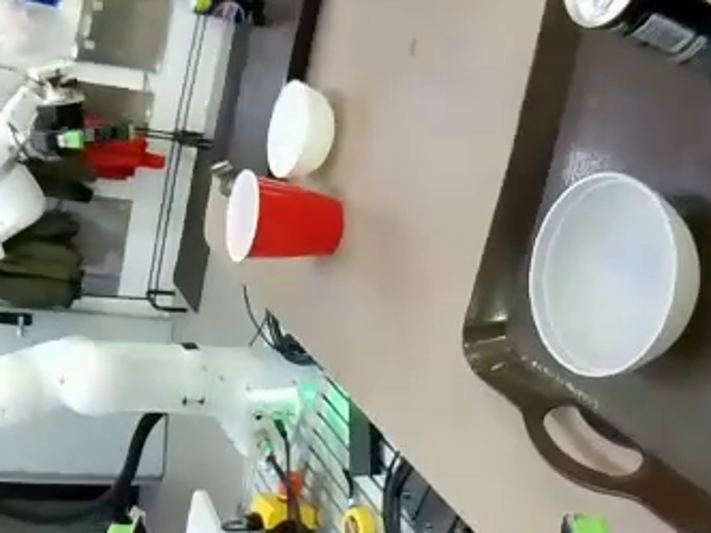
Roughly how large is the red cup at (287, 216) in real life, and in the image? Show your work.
Actual size ≈ 12.7 cm
Edge pixels: (228, 216), (343, 216)
Apparent size = 343 - 228 = 115 px
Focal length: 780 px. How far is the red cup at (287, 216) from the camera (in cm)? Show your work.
Distance = focal length × actual size / apparent size = 780 × 12.7 / 115 = 86.1 cm
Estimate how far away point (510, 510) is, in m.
0.544
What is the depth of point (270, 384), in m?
1.199
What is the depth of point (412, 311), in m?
0.695
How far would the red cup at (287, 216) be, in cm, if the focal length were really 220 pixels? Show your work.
Distance = focal length × actual size / apparent size = 220 × 12.7 / 115 = 24.3 cm
